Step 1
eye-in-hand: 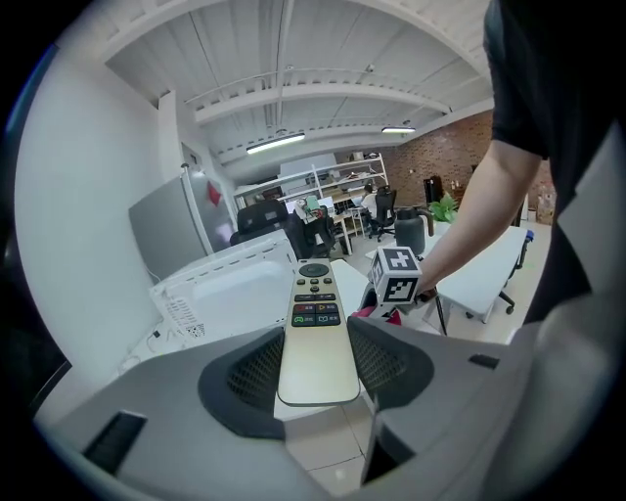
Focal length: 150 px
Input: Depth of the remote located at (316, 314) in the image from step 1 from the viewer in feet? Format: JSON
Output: {"answer_ft": 0.3}
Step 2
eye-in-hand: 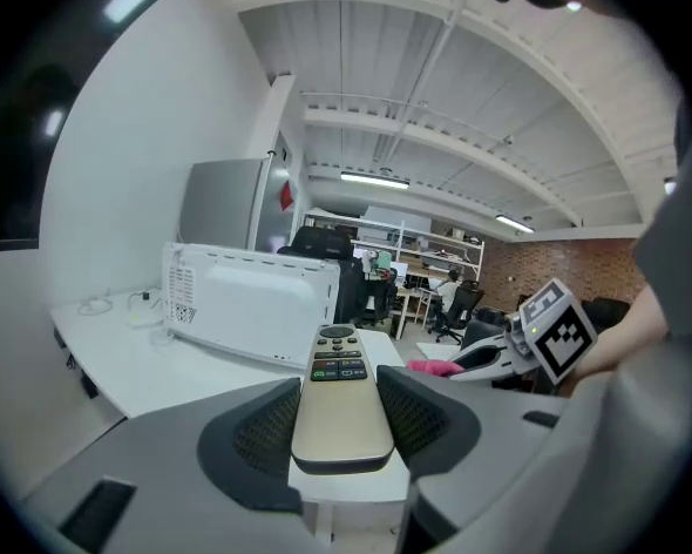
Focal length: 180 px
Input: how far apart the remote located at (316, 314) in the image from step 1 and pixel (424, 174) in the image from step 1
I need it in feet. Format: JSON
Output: {"answer_ft": 18.9}
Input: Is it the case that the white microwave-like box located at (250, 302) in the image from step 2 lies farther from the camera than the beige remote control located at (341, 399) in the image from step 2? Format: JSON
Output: {"answer": true}
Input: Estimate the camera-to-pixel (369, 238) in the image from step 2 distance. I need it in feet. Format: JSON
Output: {"answer_ft": 12.6}
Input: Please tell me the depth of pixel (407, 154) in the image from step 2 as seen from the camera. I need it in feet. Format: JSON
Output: {"answer_ft": 8.0}
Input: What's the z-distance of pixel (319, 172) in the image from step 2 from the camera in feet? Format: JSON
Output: {"answer_ft": 10.7}
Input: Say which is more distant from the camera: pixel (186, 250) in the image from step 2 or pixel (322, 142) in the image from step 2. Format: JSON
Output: {"answer": "pixel (322, 142) in the image from step 2"}
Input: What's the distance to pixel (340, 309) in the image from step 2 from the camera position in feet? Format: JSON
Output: {"answer_ft": 3.3}
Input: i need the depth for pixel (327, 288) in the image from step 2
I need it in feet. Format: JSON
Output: {"answer_ft": 1.1}
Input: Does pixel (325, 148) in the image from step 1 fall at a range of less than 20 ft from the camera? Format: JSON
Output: {"answer": true}
